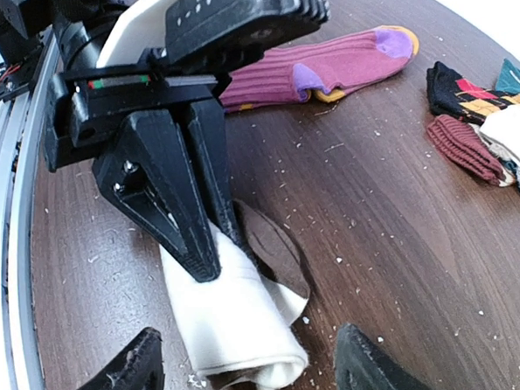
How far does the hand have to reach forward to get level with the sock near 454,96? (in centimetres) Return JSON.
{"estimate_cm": 19.0}

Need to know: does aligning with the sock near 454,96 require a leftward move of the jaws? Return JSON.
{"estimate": false}

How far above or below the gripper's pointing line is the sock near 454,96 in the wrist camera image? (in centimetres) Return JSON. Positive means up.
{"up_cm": 7.4}

